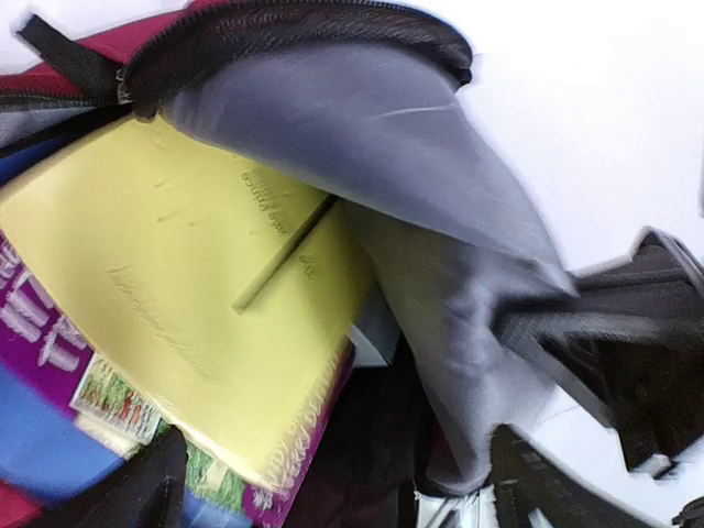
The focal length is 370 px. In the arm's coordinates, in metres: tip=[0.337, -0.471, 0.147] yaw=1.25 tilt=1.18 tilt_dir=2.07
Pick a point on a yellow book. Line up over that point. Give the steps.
Yellow book: at (143, 228)
Spot straight below the gripper: (192, 418)
Offset right in the image ≈ -0.028 m
Offset up in the image ≈ 0.070 m
Image right, in the arm's axes = (cos(yaw), sin(yaw)) = (cos(1.25), sin(1.25)) = (0.315, 0.949)
Image up, in the arm's axes = (-sin(yaw), cos(yaw)) = (-0.949, 0.315)
Move = offset right × image right + offset up × image up = -0.028 × (0.315, 0.949) + 0.070 × (-0.949, 0.315) = (-0.075, -0.005) m
New position = tip + move = (0.337, -0.471) + (-0.075, -0.005) = (0.262, -0.476) m
Length of the move = √((-0.075)² + (-0.005)²) = 0.075 m
Lined up already (within 0.02 m)? 0.075 ≥ 0.02, so no
